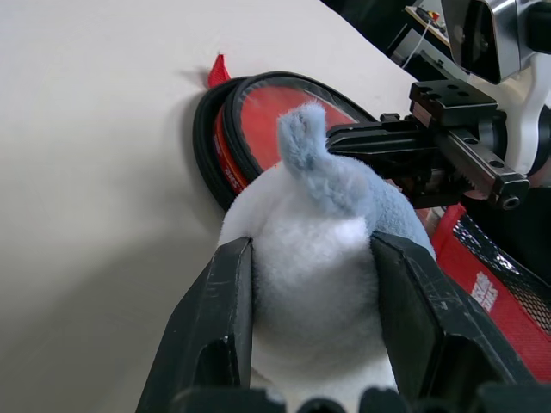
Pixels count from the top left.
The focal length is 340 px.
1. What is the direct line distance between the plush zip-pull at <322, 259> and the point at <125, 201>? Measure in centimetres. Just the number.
9.3
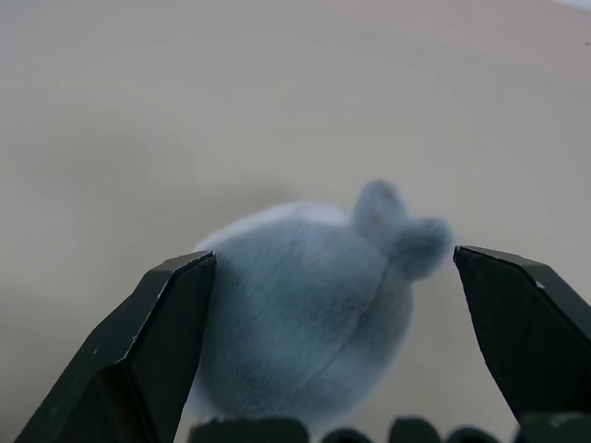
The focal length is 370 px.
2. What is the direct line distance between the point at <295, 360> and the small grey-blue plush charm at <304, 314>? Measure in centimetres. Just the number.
1.1
